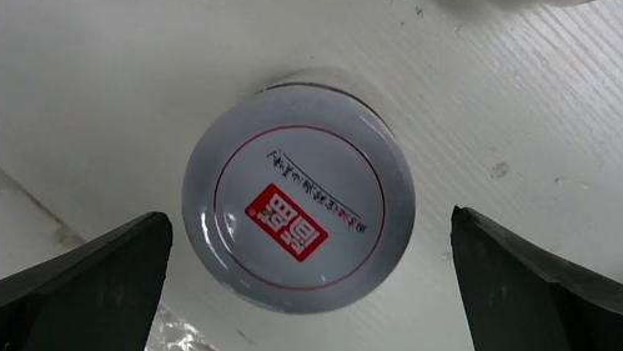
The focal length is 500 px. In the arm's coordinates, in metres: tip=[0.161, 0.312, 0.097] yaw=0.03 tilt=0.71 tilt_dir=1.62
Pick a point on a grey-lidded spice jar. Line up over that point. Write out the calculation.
Grey-lidded spice jar: at (299, 207)
Going straight down, the gripper lands at: (309, 219)
Error right in the picture: about -0.002 m
Error up in the picture: about 0.009 m
Picture right, in the arm's axes = (cos(yaw), sin(yaw)) = (cos(0.03), sin(0.03)) = (1.000, 0.030)
Picture up, in the arm's axes = (-sin(yaw), cos(yaw)) = (-0.030, 1.000)
Move = error right * picture right + error up * picture up = -0.002 * (1.000, 0.030) + 0.009 * (-0.030, 1.000) = (-0.002, 0.009) m
Goal = tip + move = (0.161, 0.312) + (-0.002, 0.009) = (0.159, 0.321) m
Distance to move = sqrt((-0.002)^2 + 0.009^2) = 0.009 m
Lined up to begin with (within 0.02 m)? 0.009 < 0.02, so yes
